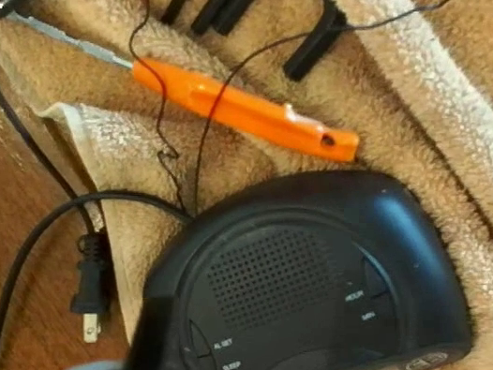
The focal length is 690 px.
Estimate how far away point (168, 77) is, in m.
0.30
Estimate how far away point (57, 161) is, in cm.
34.8
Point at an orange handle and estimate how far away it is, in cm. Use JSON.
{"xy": [267, 120], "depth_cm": 29.3}
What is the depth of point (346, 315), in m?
0.29
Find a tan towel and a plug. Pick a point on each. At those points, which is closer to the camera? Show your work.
Tan towel: at (459, 87), depth ≈ 27.8 cm
Plug: at (93, 300), depth ≈ 33.9 cm
Compare the depths: 27.8 < 33.9
Closer: tan towel
